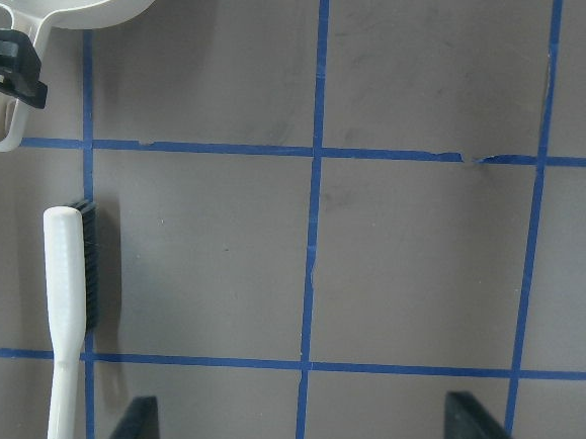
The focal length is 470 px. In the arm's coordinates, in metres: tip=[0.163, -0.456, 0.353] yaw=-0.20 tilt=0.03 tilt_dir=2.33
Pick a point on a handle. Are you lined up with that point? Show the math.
Handle: at (6, 115)
Going straight down, the gripper lands at: (283, 262)
Gap right in the image ≈ -0.231 m
Gap up in the image ≈ 0.142 m
Image right, in the arm's axes = (cos(yaw), sin(yaw)) = (cos(-0.20), sin(-0.20)) = (0.980, -0.199)
Image up, in the arm's axes = (-sin(yaw), cos(yaw)) = (0.199, 0.980)
Move = gap right × image right + gap up × image up = -0.231 × (0.980, -0.199) + 0.142 × (0.199, 0.980) = (-0.198, 0.185) m
New position = tip + move = (0.163, -0.456) + (-0.198, 0.185) = (-0.035, -0.271) m
Distance to move = √((-0.198)² + 0.185²) = 0.271 m
Lined up (within 0.02 m)? 0.271 ≥ 0.02, so no
